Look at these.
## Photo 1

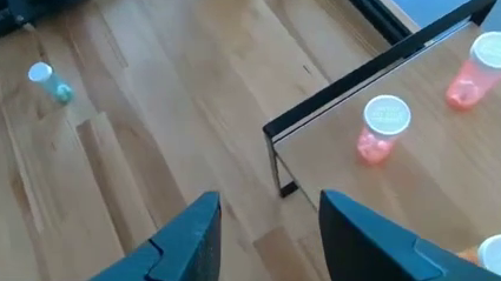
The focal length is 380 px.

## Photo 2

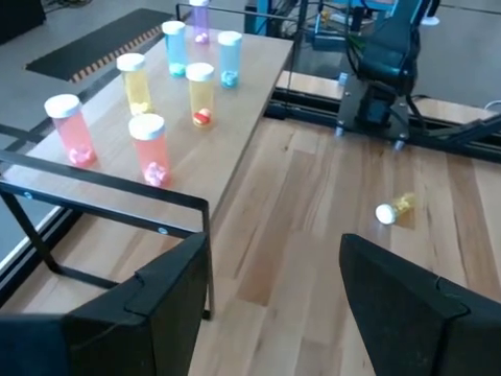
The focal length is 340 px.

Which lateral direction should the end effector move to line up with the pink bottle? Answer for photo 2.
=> left
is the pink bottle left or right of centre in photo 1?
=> right
